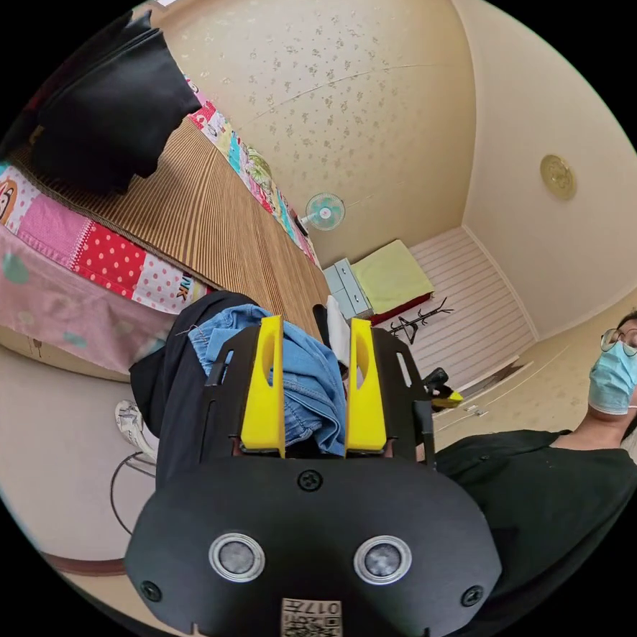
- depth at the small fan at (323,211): 1997 mm
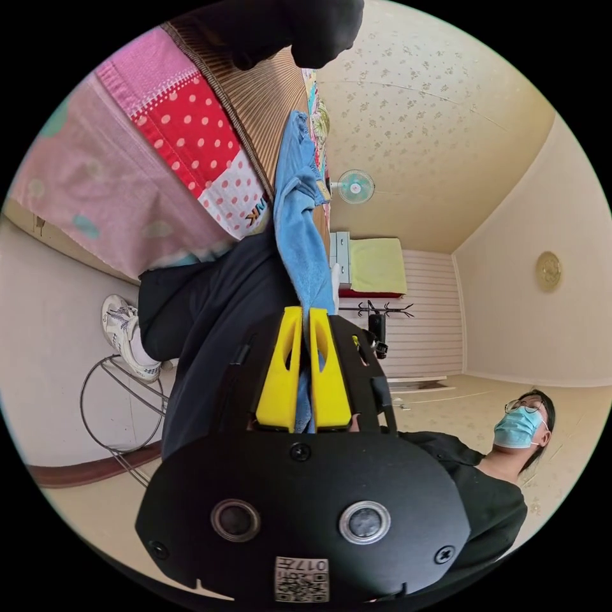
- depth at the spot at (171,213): 170 mm
